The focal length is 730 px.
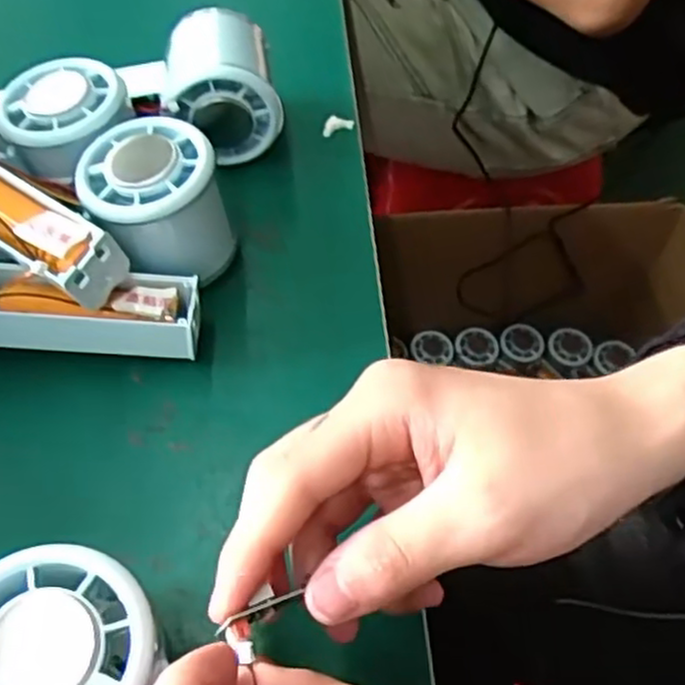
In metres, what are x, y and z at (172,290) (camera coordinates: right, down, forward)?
(-0.070, -0.022, 0.302)

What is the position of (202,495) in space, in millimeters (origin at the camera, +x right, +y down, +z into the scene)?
(-55, 60, 285)

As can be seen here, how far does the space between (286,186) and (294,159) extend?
1.8cm

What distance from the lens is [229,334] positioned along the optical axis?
0.327 meters

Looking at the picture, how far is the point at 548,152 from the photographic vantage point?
2.423ft

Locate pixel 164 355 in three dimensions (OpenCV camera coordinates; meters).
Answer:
(-0.076, 0.006, 0.312)

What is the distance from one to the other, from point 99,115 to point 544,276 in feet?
2.038

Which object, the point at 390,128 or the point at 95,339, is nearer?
the point at 95,339

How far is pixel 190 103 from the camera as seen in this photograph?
351 mm

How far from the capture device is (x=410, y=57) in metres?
0.687

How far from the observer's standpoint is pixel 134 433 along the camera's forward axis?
0.298 m

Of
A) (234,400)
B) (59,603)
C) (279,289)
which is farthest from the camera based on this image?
(279,289)

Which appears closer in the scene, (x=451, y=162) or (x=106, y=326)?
(x=106, y=326)

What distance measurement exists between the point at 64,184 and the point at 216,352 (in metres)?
0.102

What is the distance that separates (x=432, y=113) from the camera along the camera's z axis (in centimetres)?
71.5

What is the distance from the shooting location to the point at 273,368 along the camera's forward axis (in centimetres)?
32.1

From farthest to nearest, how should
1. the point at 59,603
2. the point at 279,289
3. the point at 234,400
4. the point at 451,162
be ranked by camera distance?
the point at 451,162 > the point at 279,289 > the point at 234,400 > the point at 59,603

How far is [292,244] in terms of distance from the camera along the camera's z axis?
1.207ft

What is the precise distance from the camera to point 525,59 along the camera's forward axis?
26.68 inches

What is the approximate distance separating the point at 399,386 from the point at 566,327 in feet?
2.672

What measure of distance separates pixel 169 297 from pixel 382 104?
462 mm

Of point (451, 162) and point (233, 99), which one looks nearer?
point (233, 99)

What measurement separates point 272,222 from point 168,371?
10.1cm
